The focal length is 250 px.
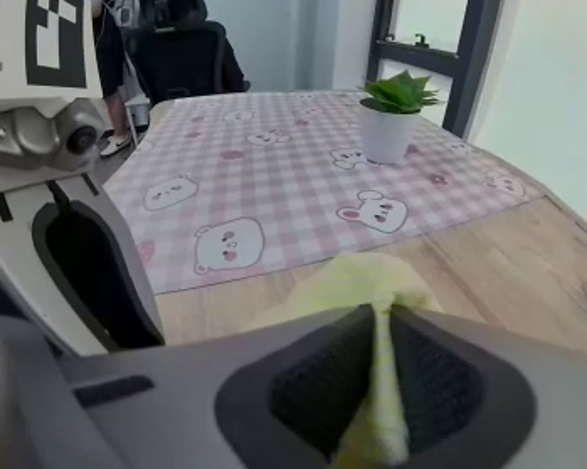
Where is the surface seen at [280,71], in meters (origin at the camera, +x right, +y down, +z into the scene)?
(-0.204, -1.441, 2.060)

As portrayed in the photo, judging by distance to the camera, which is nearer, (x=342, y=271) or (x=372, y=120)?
(x=342, y=271)

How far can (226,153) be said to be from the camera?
460 mm

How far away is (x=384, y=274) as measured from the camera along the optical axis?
12.3 centimetres

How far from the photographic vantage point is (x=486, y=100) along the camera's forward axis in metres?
0.722

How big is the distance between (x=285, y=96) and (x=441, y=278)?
74.7 centimetres

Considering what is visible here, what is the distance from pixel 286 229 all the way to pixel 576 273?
364 mm

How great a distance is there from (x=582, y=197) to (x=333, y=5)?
181.3 centimetres

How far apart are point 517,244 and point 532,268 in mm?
41

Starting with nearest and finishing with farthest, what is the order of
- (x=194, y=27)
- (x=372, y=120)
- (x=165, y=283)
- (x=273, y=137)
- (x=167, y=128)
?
(x=165, y=283) → (x=372, y=120) → (x=273, y=137) → (x=167, y=128) → (x=194, y=27)

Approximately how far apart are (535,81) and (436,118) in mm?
518

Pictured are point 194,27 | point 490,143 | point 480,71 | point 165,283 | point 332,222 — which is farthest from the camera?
point 194,27

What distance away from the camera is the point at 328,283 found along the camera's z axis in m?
0.145

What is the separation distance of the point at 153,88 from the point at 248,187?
4.076 ft

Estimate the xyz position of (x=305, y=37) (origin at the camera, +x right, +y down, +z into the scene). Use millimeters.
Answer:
(-10, -1683, 1843)

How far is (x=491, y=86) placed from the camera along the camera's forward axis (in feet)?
2.223

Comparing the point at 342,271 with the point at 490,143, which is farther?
the point at 490,143

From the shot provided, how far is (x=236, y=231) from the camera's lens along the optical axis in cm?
31.0

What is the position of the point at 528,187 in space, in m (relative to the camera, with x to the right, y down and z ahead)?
(0.420, -0.071, 0.323)

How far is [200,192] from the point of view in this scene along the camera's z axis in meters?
0.374

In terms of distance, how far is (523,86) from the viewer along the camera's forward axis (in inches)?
21.37

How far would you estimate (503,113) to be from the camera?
0.671 metres

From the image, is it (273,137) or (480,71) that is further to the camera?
(480,71)
